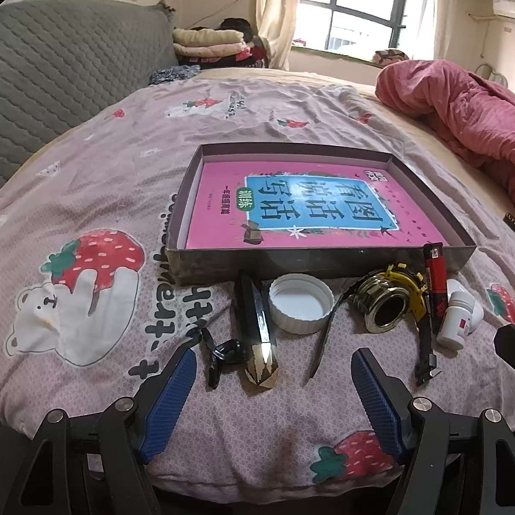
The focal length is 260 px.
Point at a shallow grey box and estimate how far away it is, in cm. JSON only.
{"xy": [314, 264], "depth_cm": 20.9}
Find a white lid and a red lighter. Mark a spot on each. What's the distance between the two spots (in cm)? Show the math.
White lid: pixel (301, 303), depth ≈ 20.3 cm
Red lighter: pixel (435, 275), depth ≈ 19.7 cm
Difference in the image plane ≈ 12.0 cm
Depth difference = 20.3 - 19.7 = 0.6 cm
Total distance = sqrt(difference in the image plane^2 + depth difference^2) = sqrt(12.0^2 + 0.6^2) = 12.0 cm
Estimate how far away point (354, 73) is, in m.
2.120
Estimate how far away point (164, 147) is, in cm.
37.6
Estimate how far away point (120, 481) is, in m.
0.042
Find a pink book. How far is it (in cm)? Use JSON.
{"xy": [306, 207], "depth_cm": 28.0}
